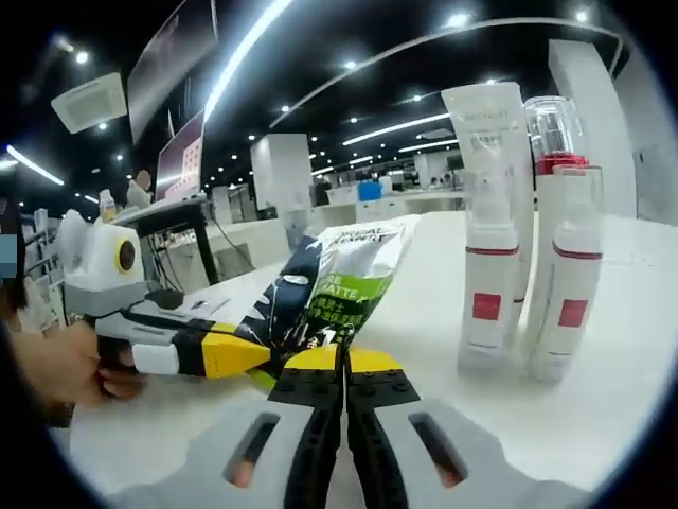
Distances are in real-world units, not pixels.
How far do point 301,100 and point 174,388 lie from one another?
405.2cm

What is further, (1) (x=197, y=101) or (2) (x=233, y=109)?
(2) (x=233, y=109)

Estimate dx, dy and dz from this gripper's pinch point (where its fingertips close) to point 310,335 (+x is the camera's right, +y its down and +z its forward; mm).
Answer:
(-31, -3, 1)

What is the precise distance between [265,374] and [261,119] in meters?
4.48

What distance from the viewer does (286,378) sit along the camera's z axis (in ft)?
0.26

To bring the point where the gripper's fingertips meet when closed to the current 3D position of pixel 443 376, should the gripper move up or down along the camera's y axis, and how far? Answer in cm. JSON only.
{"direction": "down", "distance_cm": 3.2}

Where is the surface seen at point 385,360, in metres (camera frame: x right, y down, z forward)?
(0.020, 0.053, 0.098)

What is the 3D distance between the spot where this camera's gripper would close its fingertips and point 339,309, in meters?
0.02

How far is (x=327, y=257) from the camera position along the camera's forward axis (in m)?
0.15

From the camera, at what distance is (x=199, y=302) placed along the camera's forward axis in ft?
0.94

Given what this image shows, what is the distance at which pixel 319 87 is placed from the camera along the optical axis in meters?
2.85

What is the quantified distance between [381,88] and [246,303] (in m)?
4.01

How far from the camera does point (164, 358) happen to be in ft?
0.30

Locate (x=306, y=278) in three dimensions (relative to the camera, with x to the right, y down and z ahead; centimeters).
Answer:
(-2.5, 2.0, 15.2)

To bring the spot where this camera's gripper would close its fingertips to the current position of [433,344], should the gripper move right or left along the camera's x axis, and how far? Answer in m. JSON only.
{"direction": "right", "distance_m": 0.063}

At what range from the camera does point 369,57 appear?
217.7 centimetres

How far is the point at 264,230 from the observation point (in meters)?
1.89

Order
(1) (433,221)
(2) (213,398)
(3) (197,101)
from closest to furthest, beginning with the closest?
(2) (213,398) < (1) (433,221) < (3) (197,101)

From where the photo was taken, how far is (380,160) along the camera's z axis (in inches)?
185.57

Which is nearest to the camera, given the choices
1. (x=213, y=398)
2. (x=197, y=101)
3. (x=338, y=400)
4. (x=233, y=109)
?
(x=338, y=400)

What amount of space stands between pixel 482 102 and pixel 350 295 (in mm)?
156

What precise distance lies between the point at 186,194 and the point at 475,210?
538 mm

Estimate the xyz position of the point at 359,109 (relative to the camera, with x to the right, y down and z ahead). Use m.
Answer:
(0.323, -2.770, 3.825)

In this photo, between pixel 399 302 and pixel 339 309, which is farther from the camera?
pixel 399 302

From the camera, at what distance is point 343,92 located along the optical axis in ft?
10.31

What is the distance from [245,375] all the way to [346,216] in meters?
3.15

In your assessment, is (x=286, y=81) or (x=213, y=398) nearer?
(x=213, y=398)
